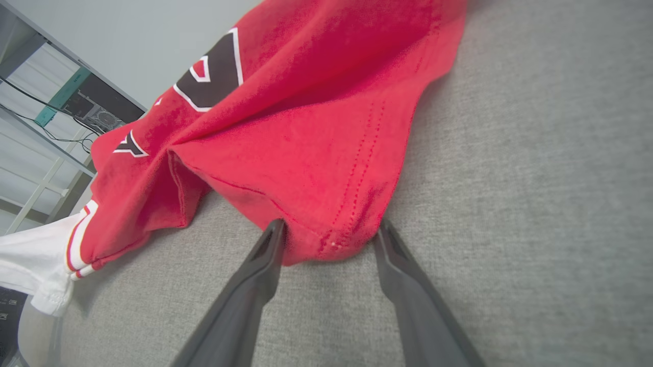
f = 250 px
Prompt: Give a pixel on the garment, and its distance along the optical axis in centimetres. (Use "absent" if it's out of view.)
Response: (x=306, y=127), 13 centimeters

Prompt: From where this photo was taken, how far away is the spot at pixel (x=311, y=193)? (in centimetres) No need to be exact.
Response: ~11 centimeters

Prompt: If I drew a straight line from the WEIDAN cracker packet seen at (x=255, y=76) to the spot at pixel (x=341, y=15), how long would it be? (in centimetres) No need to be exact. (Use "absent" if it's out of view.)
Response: absent

